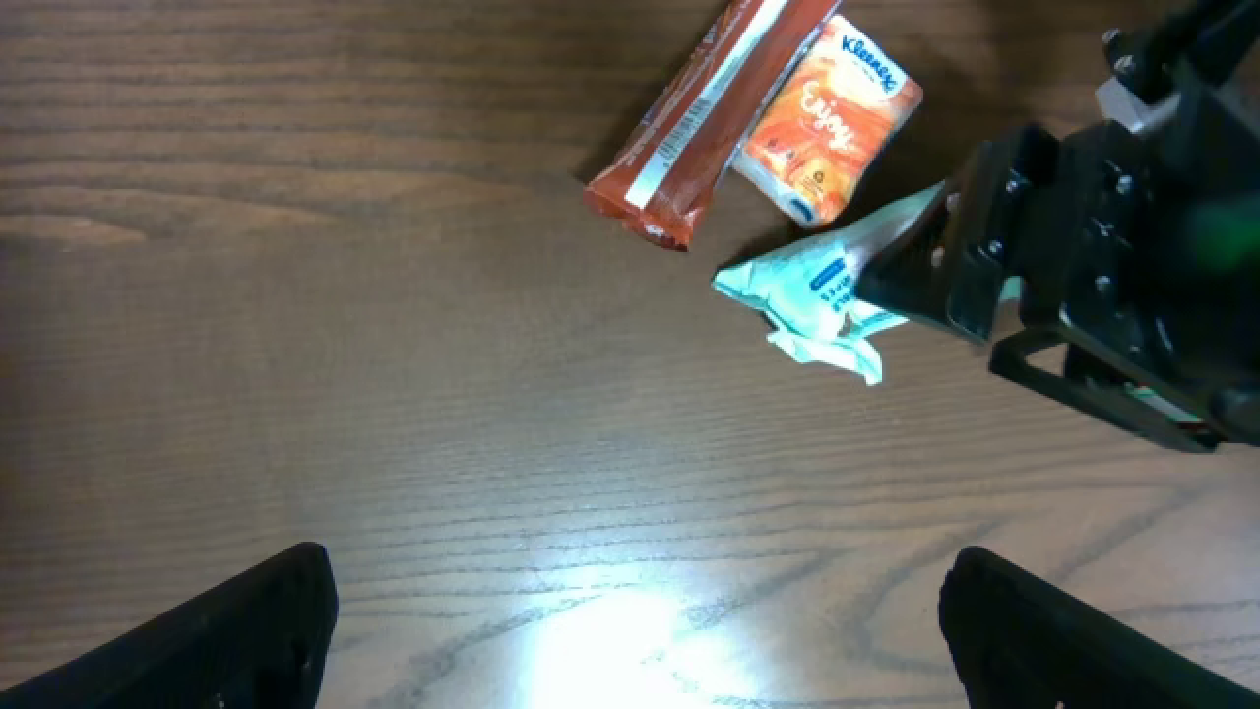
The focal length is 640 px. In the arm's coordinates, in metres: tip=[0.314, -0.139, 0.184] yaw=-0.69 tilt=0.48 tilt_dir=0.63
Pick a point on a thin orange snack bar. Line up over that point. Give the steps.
Thin orange snack bar: pixel (847, 101)
Spot straight below the gripper: (577, 436)
Gap right in the picture ≈ 0.107 m
Gap up in the picture ≈ 0.142 m
Picture right, in the arm's axes = (cos(yaw), sin(yaw)) = (cos(-0.69), sin(-0.69)) = (0.771, -0.637)
Picture up, in the arm's axes = (-sin(yaw), cos(yaw)) = (0.637, 0.771)
Move = gap right * picture right + gap up * picture up = 0.107 * (0.771, -0.637) + 0.142 * (0.637, 0.771) = (0.173, 0.041) m
New position = tip + move = (0.314, -0.139) + (0.173, 0.041) = (0.487, -0.098) m
Distance to move = sqrt(0.173^2 + 0.041^2) = 0.178 m
Lined up before moving (within 0.02 m)? 0.178 >= 0.02, so no
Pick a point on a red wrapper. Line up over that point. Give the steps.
Red wrapper: pixel (654, 188)
Spot straight below the gripper: (577, 436)
Gap right in the picture ≈ 0.028 m
Gap up in the picture ≈ 0.104 m
Picture right, in the arm's axes = (cos(yaw), sin(yaw)) = (cos(-0.69), sin(-0.69)) = (0.771, -0.637)
Picture up, in the arm's axes = (-sin(yaw), cos(yaw)) = (0.637, 0.771)
Move = gap right * picture right + gap up * picture up = 0.028 * (0.771, -0.637) + 0.104 * (0.637, 0.771) = (0.088, 0.062) m
New position = tip + move = (0.314, -0.139) + (0.088, 0.062) = (0.402, -0.077) m
Distance to move = sqrt(0.088^2 + 0.062^2) = 0.108 m
Lined up before moving (within 0.02 m)? 0.108 >= 0.02, so no
